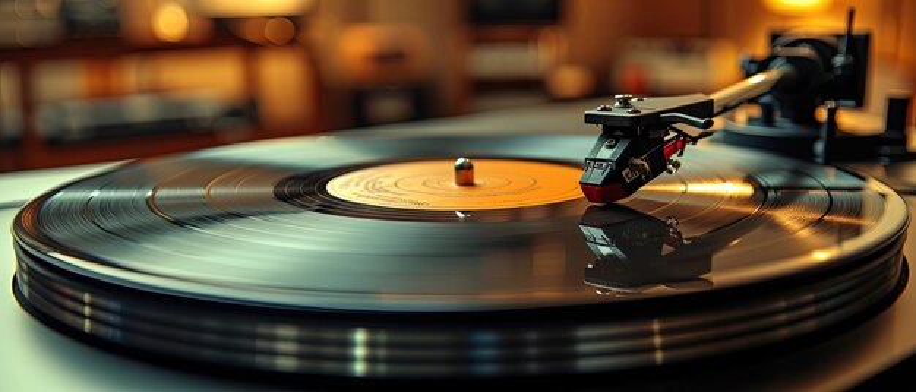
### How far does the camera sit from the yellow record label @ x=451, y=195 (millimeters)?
Approximately 631 mm

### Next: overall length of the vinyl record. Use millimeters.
Approximately 285 mm

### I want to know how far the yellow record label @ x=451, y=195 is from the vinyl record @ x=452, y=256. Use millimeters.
Approximately 133 mm

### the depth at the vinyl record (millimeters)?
Approximately 499 mm

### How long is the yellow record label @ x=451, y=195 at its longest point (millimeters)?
Approximately 106 mm

